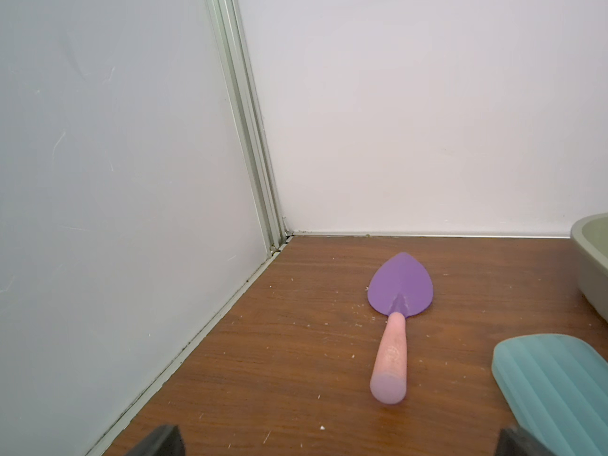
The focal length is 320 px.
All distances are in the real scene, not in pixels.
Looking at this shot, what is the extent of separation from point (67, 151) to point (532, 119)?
518mm

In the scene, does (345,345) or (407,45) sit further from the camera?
(407,45)

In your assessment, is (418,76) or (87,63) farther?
(418,76)

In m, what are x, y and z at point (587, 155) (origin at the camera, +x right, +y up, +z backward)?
(0.382, 0.091, -0.391)

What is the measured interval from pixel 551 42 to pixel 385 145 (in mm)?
226

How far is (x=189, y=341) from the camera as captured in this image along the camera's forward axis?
0.405m

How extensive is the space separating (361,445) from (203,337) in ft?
0.705

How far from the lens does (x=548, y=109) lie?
0.385 m

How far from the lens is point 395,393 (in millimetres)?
216

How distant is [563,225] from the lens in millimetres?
423

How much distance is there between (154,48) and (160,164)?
0.386ft

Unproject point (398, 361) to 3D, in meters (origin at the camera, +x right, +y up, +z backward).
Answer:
(0.072, -0.095, -0.230)

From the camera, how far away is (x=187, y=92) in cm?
41.8

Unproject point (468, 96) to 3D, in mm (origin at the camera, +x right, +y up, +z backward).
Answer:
(221, 163, -409)

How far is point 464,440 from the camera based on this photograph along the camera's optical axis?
0.665 ft

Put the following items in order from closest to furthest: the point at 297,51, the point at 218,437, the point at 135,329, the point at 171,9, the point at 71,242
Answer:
1. the point at 218,437
2. the point at 71,242
3. the point at 135,329
4. the point at 171,9
5. the point at 297,51

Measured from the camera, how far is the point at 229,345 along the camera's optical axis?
0.341 meters

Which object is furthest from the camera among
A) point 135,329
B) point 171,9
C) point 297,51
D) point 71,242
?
point 297,51

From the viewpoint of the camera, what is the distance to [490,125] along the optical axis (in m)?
0.413

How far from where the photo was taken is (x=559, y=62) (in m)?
0.361

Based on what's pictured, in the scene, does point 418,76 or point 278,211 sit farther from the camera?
point 278,211

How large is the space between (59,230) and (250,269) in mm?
264

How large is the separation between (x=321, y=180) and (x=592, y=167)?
1.267 ft
